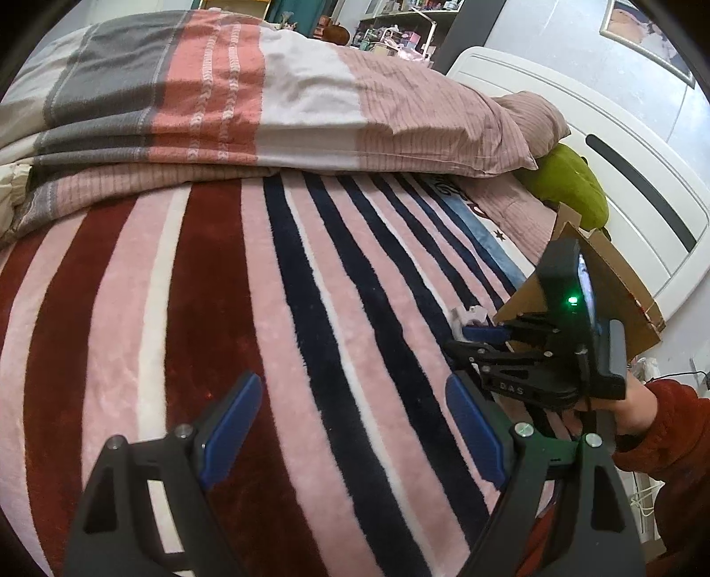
- whether the surface at (274, 478) is farther from the viewer than the folded duvet @ (231, 102)
Answer in JSON.
- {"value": false}
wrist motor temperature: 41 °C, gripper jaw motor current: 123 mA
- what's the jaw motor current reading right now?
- the jaw motor current is 123 mA.
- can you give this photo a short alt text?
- a wrist camera view of a bed, with a person's hand holding another black gripper near a cardboard box.
- Between the blanket @ (214, 311) and the folded duvet @ (231, 102), what's the distance, in cm? Answer in JSON.
- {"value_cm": 31}
- What's the depth of the surface at (320, 177) in this frame, in cm? Answer in JSON.
- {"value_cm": 44}
- From this vantage point, how far off is the blanket @ (214, 311), in cm? Answer in JSON.
- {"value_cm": 21}
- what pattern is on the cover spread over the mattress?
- it has stripes in pink, dark red, navy and white.
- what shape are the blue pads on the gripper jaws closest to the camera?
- they're long, flat pads with rounded corners.
